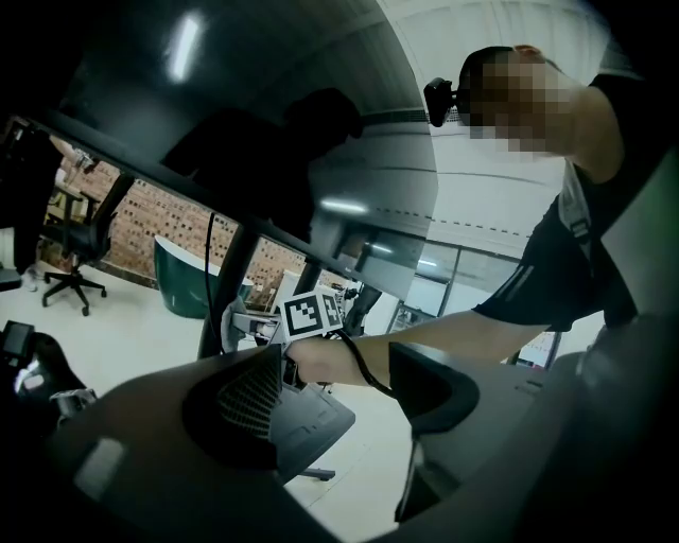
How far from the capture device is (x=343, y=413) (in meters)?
0.39

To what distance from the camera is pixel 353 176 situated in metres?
0.25

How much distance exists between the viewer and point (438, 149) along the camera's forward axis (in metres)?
1.32

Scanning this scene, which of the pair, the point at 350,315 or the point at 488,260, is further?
the point at 488,260

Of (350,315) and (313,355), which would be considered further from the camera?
(350,315)

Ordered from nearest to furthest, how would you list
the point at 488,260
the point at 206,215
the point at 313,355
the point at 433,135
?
the point at 313,355 → the point at 433,135 → the point at 206,215 → the point at 488,260

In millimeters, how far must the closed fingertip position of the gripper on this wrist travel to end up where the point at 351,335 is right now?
1900

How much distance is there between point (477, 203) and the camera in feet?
6.56

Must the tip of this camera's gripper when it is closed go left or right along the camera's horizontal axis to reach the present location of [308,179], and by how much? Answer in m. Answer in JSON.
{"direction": "left", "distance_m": 0.050}

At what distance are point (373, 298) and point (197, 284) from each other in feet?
6.79

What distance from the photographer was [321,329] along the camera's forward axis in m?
0.22

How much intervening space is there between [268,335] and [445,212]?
354.1cm

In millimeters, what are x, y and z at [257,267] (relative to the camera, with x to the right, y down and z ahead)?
(-1344, -22, 2426)

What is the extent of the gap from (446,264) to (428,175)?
3372 mm

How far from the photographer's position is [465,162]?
130.4 cm

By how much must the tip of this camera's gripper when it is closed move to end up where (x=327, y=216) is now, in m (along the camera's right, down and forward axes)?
(-0.028, -0.133, 0.126)

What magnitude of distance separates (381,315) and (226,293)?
11.797 ft

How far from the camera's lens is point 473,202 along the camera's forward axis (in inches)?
79.60

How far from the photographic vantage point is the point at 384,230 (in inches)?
15.67

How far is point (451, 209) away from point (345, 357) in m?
3.35

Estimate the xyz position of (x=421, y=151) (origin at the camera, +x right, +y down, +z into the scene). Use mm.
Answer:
(302, -441, 481)

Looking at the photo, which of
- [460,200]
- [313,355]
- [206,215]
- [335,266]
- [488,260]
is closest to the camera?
[313,355]

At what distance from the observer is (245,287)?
185.2cm

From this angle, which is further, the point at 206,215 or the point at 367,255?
the point at 206,215

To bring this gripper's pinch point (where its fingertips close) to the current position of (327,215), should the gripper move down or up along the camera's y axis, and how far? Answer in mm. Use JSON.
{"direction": "up", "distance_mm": 134}

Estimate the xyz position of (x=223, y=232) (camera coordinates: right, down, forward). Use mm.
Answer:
(-1622, -505, 1911)

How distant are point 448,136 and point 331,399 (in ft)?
7.02
